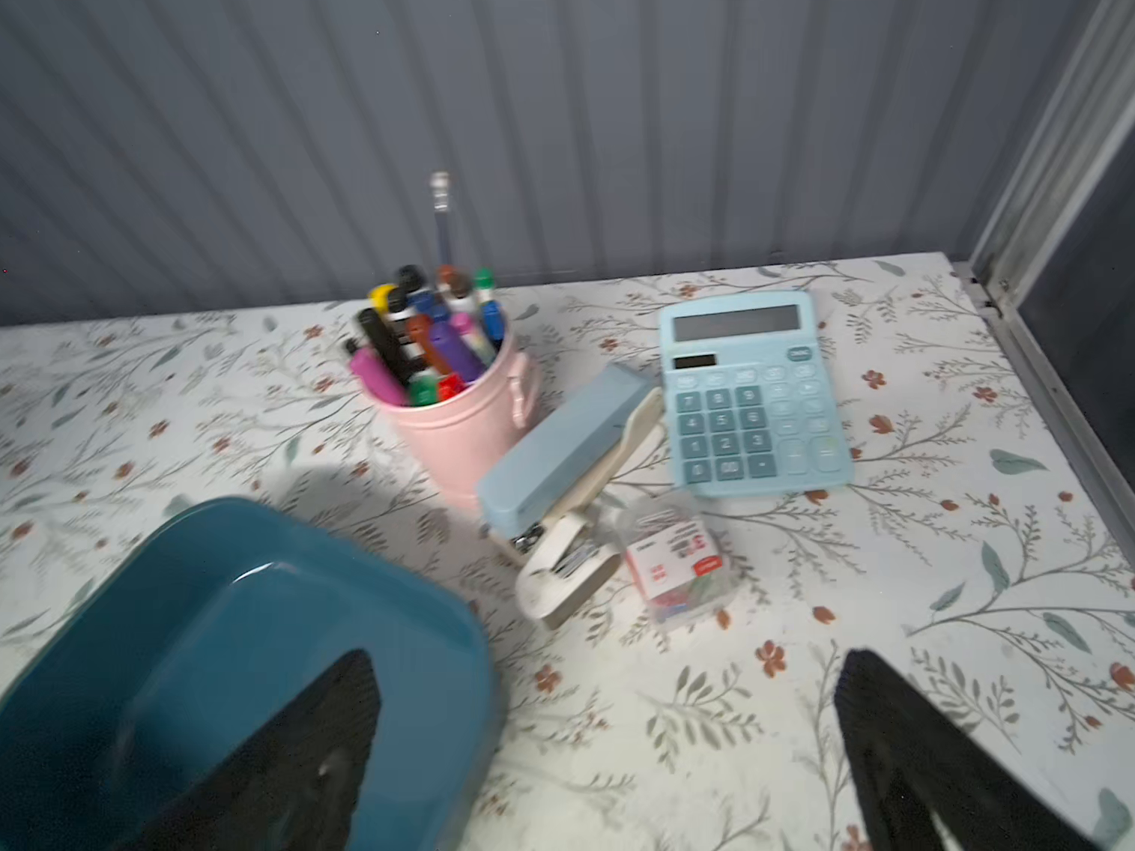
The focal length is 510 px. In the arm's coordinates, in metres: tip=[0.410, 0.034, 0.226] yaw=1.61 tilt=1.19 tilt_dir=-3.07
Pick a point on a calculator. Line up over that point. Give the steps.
Calculator: at (751, 410)
Going straight down, the gripper lands at: (662, 802)
Offset right in the picture ≈ 0.075 m
Offset up in the picture ≈ 0.204 m
Picture right, in the arm's axes = (cos(yaw), sin(yaw)) = (cos(1.61), sin(1.61)) = (-0.039, 0.999)
Picture up, in the arm's axes = (-sin(yaw), cos(yaw)) = (-0.999, -0.039)
Move = offset right × picture right + offset up × picture up = 0.075 × (-0.039, 0.999) + 0.204 × (-0.999, -0.039) = (-0.207, 0.067) m
New position = tip + move = (0.410, 0.034) + (-0.207, 0.067) = (0.203, 0.101) m
Distance to move = √((-0.207)² + 0.067²) = 0.218 m
Lined up already (within 0.02 m)? 0.218 ≥ 0.02, so no
